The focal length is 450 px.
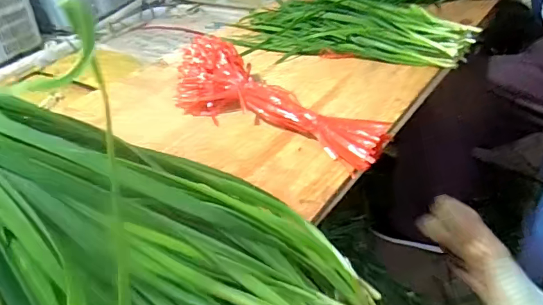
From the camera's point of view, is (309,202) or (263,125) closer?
(309,202)

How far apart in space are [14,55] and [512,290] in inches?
68.50

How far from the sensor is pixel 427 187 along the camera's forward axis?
45.75 inches

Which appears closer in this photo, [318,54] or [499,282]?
[499,282]

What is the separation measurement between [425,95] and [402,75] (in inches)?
1.96

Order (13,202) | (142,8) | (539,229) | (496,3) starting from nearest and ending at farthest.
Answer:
(13,202) < (496,3) < (539,229) < (142,8)

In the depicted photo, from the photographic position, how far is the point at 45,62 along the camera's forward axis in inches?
59.46

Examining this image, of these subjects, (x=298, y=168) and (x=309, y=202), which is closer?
(x=309, y=202)

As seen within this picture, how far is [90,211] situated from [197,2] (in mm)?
1805

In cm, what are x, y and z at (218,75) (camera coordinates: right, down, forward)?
(-7.3, -10.6, 61.9)

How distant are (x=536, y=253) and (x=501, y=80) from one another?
477 millimetres

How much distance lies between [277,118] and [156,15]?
4.999 feet

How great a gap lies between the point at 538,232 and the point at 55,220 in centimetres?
114.4

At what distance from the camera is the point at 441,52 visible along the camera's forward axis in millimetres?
691

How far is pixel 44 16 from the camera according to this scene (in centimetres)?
170.7

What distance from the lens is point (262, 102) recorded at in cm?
58.5

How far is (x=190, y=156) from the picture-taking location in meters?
0.56

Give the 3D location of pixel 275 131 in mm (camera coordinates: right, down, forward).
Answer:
(5, -28, 589)

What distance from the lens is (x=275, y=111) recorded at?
57.5cm

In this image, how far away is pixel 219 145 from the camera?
57.7 cm

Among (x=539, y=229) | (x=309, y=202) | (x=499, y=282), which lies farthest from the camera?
(x=539, y=229)

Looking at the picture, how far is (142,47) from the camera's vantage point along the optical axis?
155.8cm

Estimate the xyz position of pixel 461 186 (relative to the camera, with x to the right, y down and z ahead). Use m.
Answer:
(0.466, 0.084, 1.091)
